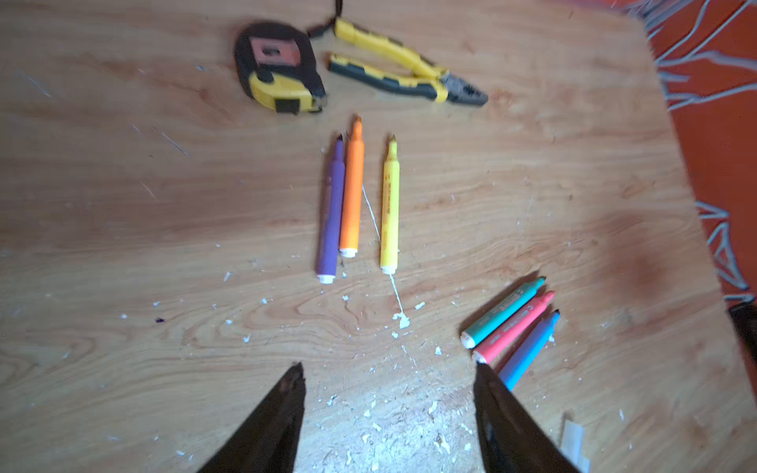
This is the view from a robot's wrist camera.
Operator: If the yellow pen at 390,204 and the tape measure were packed into a tray keeping their left-to-right order from the photo, which end would the yellow pen at 390,204 go in, right or left?
Robot: Right.
Operator: Working leftmost-first in the camera view, which should be grasped before the other, the yellow pen at 390,204 or the tape measure?
Robot: The tape measure.
